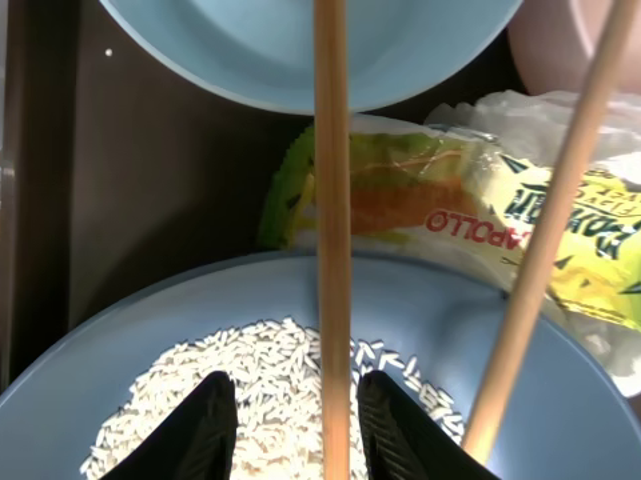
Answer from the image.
Let me know the depth of pixel [247, 431]. (in cm) 14.9 cm
Camera-to-pixel [156, 263] range? (in cm) 14.6 cm
What's the camera depth reading for pixel [481, 276]? (in cm) 14.5 cm
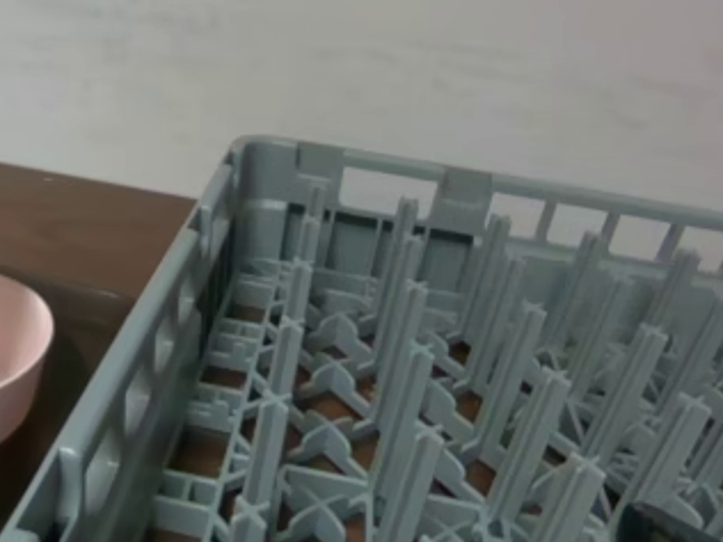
Let me know the depth of pixel [161, 14]. (in cm) 55.5 cm
Camera-to-pixel [296, 511] range? (in cm) 31.7 cm
What's the camera depth reading for pixel [451, 433]? (in cm) 40.3 cm
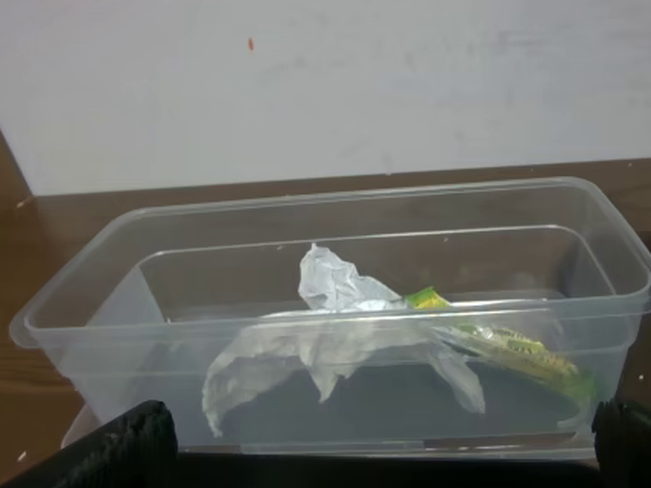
Let me know the depth of pixel [308, 85]. (in cm) 59.1 cm
Camera-to-pixel [367, 151] range? (in cm) 61.7 cm
What's the camera depth reading for pixel [417, 291]? (in cm) 37.1 cm
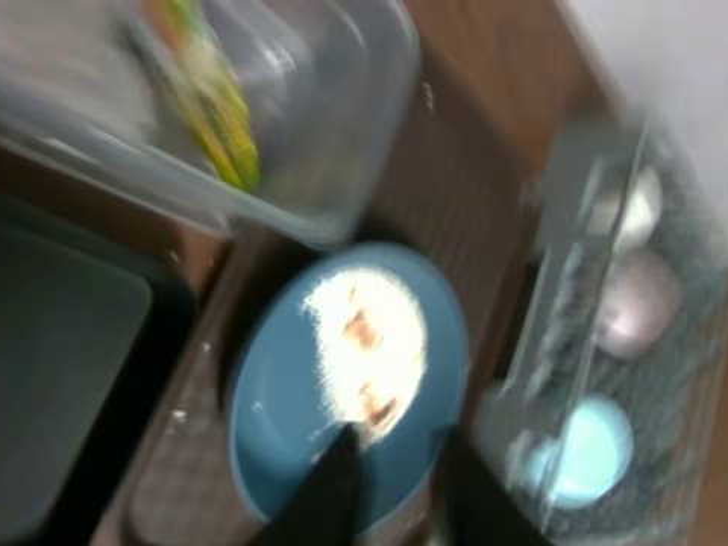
Let me know the depth of pixel [87, 338]. (in cm) 26.7 cm
Camera-to-pixel [219, 407] range? (in cm) 31.9 cm
What's the camera depth reading for pixel [446, 112]? (in cm) 43.1 cm
